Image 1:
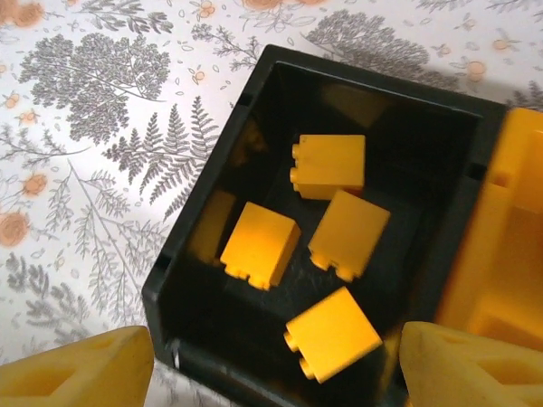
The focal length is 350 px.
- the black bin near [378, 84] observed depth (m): 0.168
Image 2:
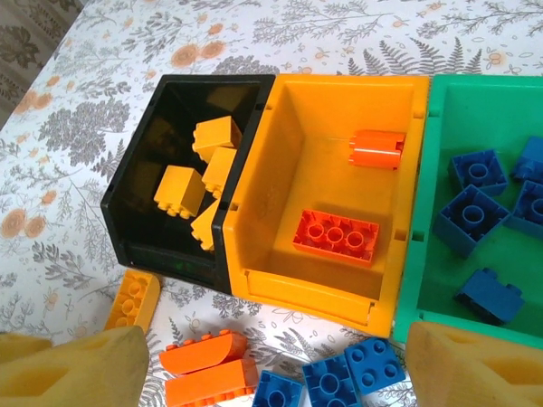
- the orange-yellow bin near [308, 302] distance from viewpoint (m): 0.250
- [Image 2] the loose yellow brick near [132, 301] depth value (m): 0.316
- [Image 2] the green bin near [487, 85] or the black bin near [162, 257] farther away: black bin
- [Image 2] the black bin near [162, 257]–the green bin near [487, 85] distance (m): 0.274
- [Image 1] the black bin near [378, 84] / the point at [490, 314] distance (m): 0.142
